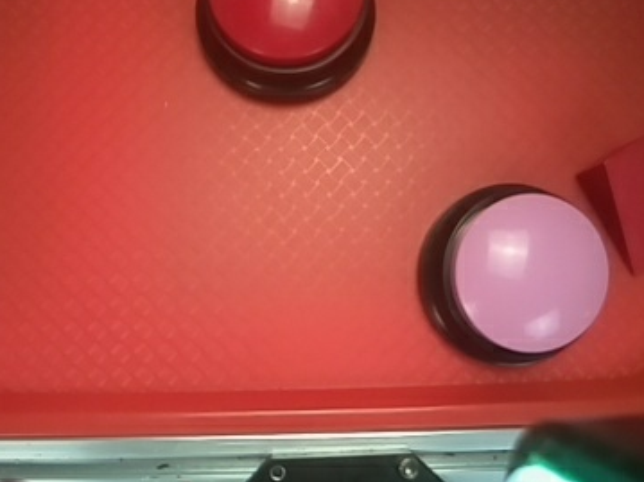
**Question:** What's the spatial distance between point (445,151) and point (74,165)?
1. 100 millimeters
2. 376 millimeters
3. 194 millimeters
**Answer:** 3

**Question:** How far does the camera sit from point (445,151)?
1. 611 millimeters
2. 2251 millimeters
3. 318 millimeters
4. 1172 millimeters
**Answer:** 3

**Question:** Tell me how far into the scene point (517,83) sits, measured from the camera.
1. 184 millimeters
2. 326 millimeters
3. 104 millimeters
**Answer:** 2

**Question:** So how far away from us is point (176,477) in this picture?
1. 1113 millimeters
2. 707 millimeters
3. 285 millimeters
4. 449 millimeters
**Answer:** 3

